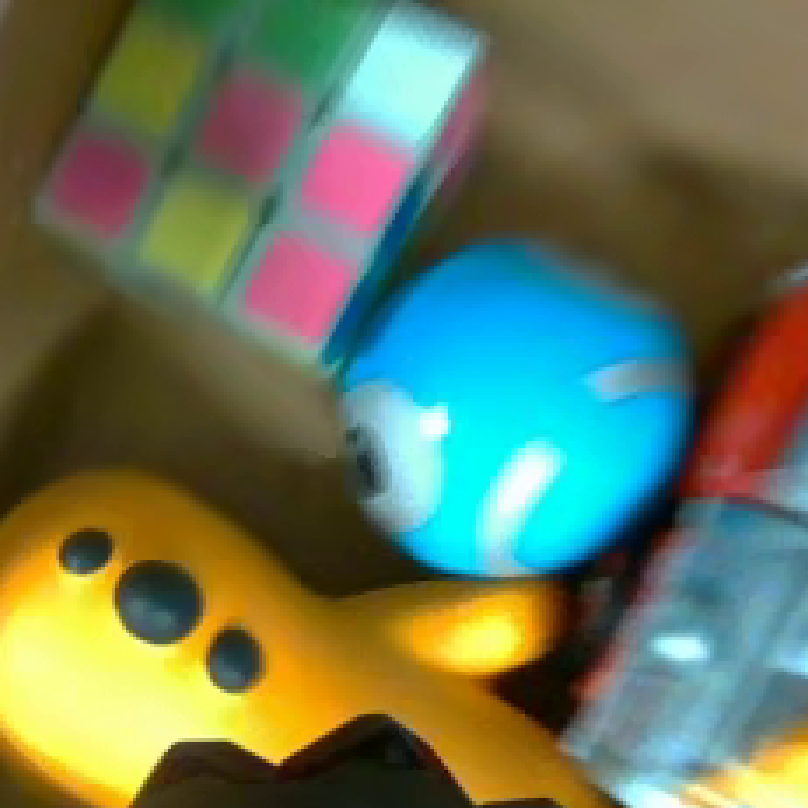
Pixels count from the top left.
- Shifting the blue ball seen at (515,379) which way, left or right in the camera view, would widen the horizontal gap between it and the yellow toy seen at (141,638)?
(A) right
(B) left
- A
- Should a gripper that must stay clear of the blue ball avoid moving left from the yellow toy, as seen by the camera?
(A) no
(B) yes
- A
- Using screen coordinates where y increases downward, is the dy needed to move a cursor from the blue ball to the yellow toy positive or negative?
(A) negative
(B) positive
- B
